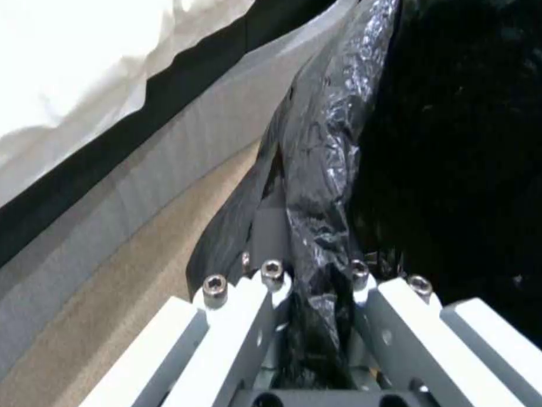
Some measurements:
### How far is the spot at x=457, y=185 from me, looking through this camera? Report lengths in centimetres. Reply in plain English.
It's 21.7 cm away.

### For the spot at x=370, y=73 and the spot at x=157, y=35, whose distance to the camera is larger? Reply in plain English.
That would be the spot at x=157, y=35.

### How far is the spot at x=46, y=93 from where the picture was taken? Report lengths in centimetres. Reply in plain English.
The camera is 27.4 cm from the spot at x=46, y=93.

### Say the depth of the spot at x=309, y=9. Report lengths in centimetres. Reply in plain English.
79.7 cm from the camera.

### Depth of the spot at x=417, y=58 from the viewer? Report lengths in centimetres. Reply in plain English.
Estimated at 17.6 cm.

